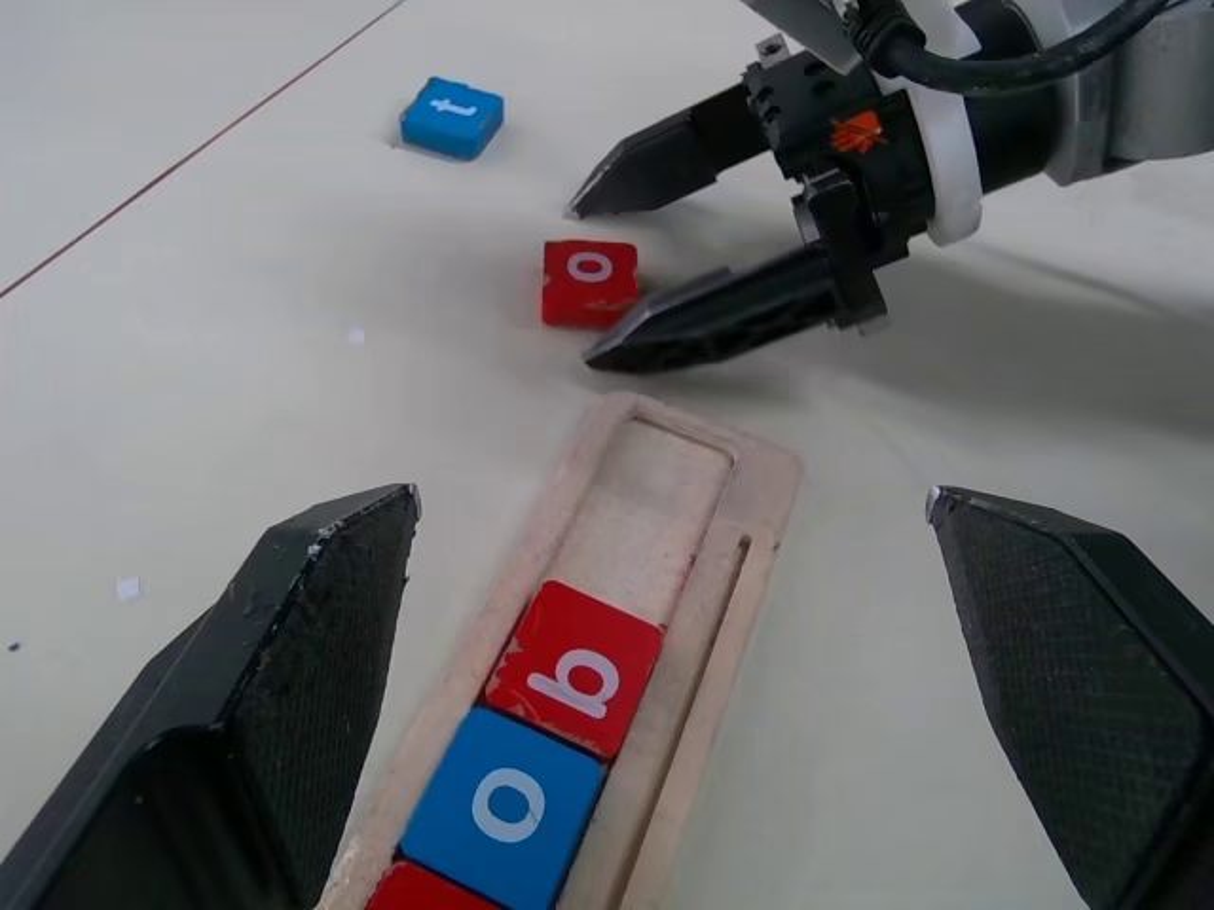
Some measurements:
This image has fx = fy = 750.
A straight line from the red block seen at x=579, y=658 to the blue block seen at x=499, y=819 would be 1.4 inches long.
The real-world width of the red block seen at x=579, y=658 is close to 1.2 inches.
